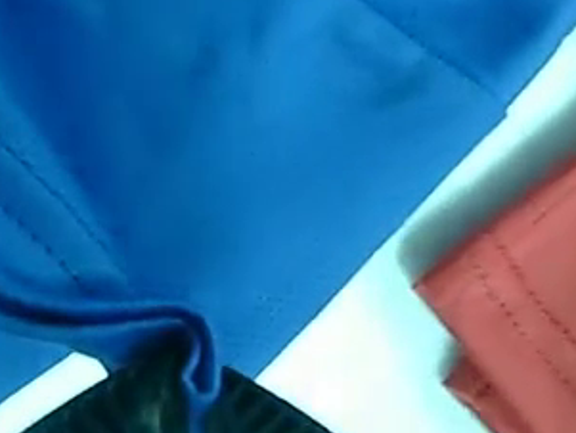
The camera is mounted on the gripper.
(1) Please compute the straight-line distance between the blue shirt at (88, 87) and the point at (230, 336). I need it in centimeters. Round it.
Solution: About 5 cm, straight-line.
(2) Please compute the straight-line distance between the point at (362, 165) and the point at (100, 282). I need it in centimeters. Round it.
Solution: About 5 cm, straight-line.
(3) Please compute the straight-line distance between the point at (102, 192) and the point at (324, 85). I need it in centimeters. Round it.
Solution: About 4 cm, straight-line.
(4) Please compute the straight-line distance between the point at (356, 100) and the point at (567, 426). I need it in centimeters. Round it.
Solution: About 7 cm, straight-line.
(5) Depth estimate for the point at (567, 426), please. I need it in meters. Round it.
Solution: It's 0.17 m away.
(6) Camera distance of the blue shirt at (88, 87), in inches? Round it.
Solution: 6 in or so.
